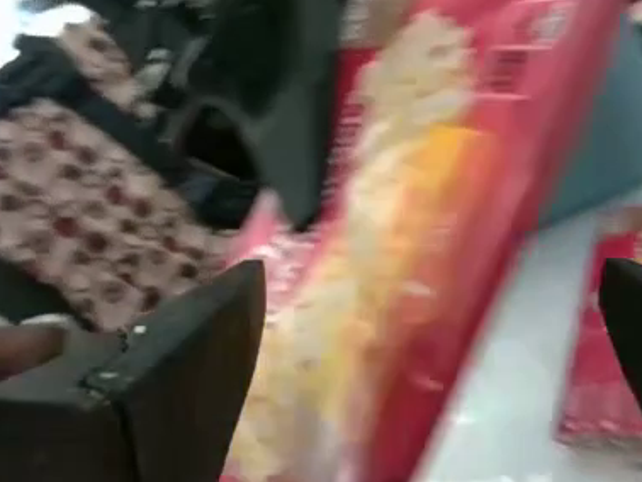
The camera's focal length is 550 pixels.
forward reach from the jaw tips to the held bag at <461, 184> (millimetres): 12
